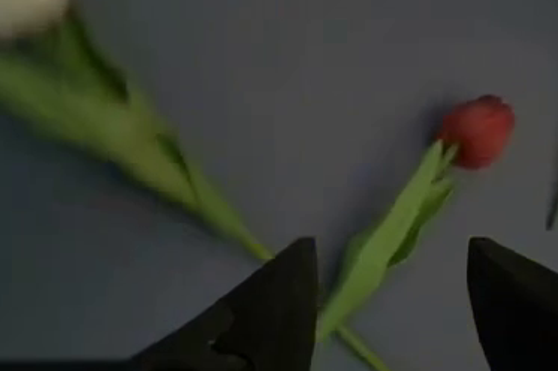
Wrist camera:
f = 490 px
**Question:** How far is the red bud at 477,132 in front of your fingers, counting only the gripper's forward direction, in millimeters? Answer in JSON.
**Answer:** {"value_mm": 132}

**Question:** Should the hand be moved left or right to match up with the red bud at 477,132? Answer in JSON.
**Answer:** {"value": "right"}

